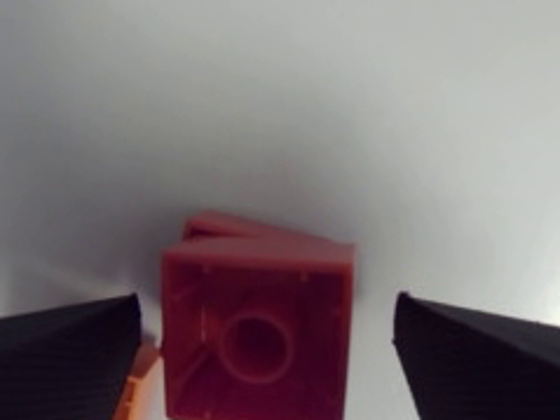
Tell me the distance from the viewpoint to point (455, 205). Use a full sentence.
The distance between the lens and point (455, 205) is 0.13 m.
Tell me the distance from the viewpoint to point (195, 8). Use a full sentence.
The distance between the lens and point (195, 8) is 0.12 m.
Tell me the distance from the viewpoint to point (55, 125). Use a full sentence.
The distance between the lens and point (55, 125) is 0.13 m.
Tell me the distance from the viewpoint to point (64, 287). Use a full sentence.
The distance between the lens and point (64, 287) is 0.13 m.
Tell me the distance from the viewpoint to point (357, 313). Use a full sentence.
The distance between the lens and point (357, 313) is 0.13 m.
Tell me the distance from the viewpoint to point (155, 275). Use a full sentence.
The distance between the lens and point (155, 275) is 0.13 m.
what is distance of point (57, 120) to the camera
Use a full sentence.
Along the camera's viewing axis, point (57, 120) is 0.13 m out.
